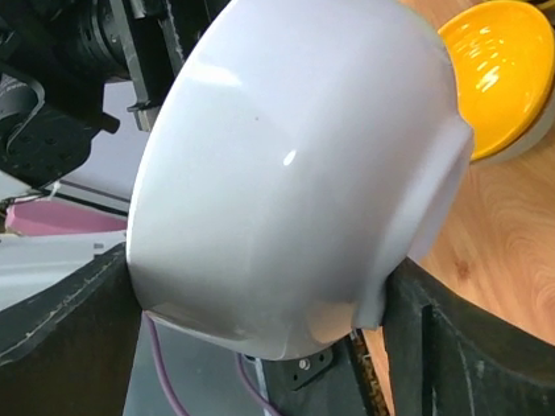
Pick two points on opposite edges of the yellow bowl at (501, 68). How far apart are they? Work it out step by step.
Physical span ≈ 11.2 cm
Edge pixels: (490, 2), (528, 150)
Span in pixels = √((528 − 490)² + (150 − 2)²) = 153 px
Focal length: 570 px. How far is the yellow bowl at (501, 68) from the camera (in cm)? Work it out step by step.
Distance from the camera = focal length × physical span ÷ span in pixels = 570 × 11.2 ÷ 153 = 41.7 cm
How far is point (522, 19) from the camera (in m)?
0.382
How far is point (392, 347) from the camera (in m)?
0.130
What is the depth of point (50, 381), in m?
0.090
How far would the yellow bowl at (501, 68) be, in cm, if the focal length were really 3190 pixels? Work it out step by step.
Distance from the camera = focal length × physical span ÷ span in pixels = 3190 × 11.2 ÷ 153 = 233.5 cm
